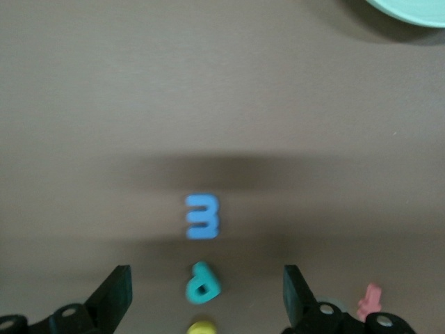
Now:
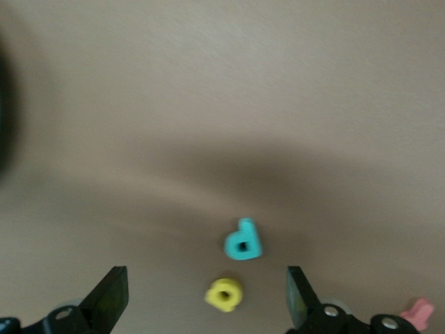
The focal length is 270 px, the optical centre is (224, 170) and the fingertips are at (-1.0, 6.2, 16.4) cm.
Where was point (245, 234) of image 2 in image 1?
[201, 278]
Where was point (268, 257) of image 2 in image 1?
[228, 291]
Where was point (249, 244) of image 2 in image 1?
[208, 285]
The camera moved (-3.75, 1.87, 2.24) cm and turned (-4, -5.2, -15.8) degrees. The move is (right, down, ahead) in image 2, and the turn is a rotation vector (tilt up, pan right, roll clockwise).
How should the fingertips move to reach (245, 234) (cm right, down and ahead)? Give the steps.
Match in image 1: (201, 278)
Lens distortion: small
With the camera's turn undone = (201, 278) rotated by (4, 5.2, 15.8) degrees = (200, 250)
Disparity in x = 200 − 245 = -45 px
Pixels from centre = 200 − 224 = -24 px
Depth = (focal length × move right − pixels from centre × move ahead) ÷ disparity = (270 × (-3.75) − (-24) × 2.24) ÷ (-45) = (-1012.5 − (-53.76)) ÷ (-45) = -958.74 ÷ (-45) = 21.3 cm
Right of the camera = (x − centre x) × depth ÷ focal length = (245 − 224) × 21.3 ÷ 270 = 1.7 cm
Down from the camera = (y − centre y) × depth ÷ focal length = (234 − 170) × 21.3 ÷ 270 = 5.0 cm
Offset = (right, down, depth) − fingertips = (1.7, 5.0, 21.3) − (-1.0, 6.2, 16.4) = (2.7, -1.2, 4.9) cm
Between the fingers? no
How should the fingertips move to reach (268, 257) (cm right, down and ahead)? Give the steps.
Match in image 1: (228, 291)
Lens distortion: small
With the camera's turn undone = (228, 291) rotated by (4, 5.2, 15.8) degrees = (222, 269)
Disparity in x = 222 − 268 = -46 px
Pixels from centre = 222 − 224 = -2 px
Depth = (focal length × move right − pixels from centre × move ahead) ÷ disparity = (270 × (-3.75) − (-2) × 2.24) ÷ (-46) = (-1012.5 − (-4.48)) ÷ (-46) = -1008.02 ÷ (-46) = 21.9 cm
Right of the camera = (x − centre x) × depth ÷ focal length = (268 − 224) × 21.9 ÷ 270 = 3.6 cm
Down from the camera = (y − centre y) × depth ÷ focal length = (257 − 170) × 21.9 ÷ 270 = 7.1 cm
Offset = (right, down, depth) − fingertips = (3.6, 7.1, 21.9) − (-1.0, 6.2, 16.4) = (4.6, 0.9, 5.5) cm
Between the fingers? no
